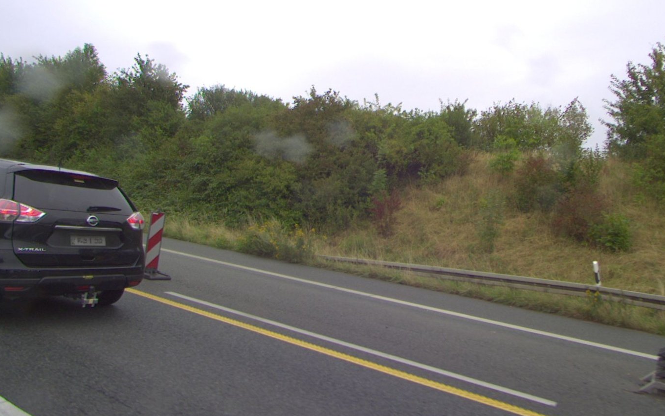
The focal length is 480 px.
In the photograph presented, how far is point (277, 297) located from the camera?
877 cm

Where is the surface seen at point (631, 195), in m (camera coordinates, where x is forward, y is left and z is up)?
(17.73, -11.54, 0.49)

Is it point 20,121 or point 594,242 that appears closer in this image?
point 594,242

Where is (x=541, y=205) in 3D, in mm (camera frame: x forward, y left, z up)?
(17856, -7983, 80)

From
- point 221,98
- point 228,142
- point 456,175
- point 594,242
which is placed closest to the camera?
point 594,242

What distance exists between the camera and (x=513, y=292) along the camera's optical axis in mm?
11465

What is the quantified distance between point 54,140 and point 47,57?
11.8 m

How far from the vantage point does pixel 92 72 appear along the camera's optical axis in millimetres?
41112

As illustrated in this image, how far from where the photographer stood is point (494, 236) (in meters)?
16.5

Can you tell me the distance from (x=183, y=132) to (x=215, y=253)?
63.0 feet

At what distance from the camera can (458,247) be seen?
1720 centimetres

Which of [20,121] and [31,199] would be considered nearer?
[31,199]

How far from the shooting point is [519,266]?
50.5ft

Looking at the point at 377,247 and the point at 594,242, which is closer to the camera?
the point at 594,242

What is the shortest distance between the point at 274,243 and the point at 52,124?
3626 centimetres

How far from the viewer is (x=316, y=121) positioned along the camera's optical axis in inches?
976

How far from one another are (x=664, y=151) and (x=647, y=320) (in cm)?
1156

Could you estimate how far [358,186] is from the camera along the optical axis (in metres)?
21.2

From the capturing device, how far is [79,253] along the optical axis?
5065 millimetres

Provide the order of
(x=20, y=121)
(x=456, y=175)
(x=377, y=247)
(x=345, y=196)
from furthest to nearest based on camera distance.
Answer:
(x=20, y=121), (x=456, y=175), (x=345, y=196), (x=377, y=247)

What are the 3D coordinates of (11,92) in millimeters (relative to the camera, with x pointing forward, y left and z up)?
(50427, 31142, 10740)

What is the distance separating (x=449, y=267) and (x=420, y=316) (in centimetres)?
794

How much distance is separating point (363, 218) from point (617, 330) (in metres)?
12.4
